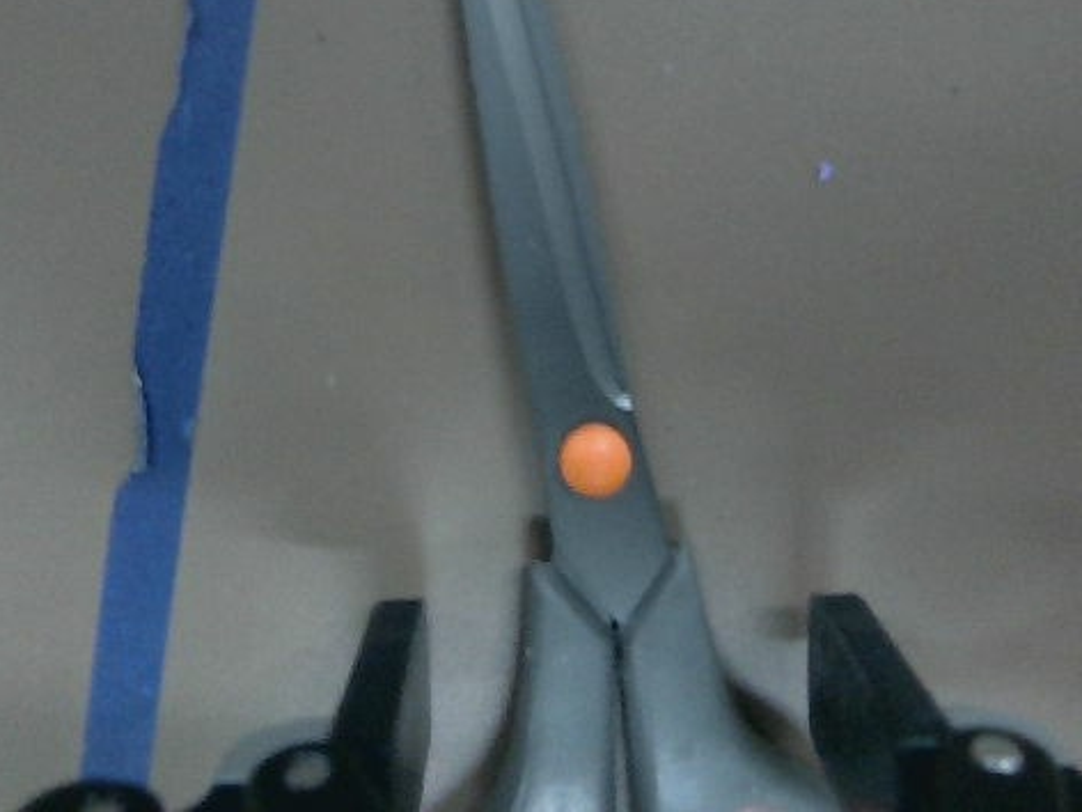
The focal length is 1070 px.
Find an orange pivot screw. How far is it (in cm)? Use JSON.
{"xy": [594, 462], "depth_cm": 14.5}
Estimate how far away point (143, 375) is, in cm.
14.8
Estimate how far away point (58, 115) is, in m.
0.142
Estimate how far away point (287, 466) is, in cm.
15.2
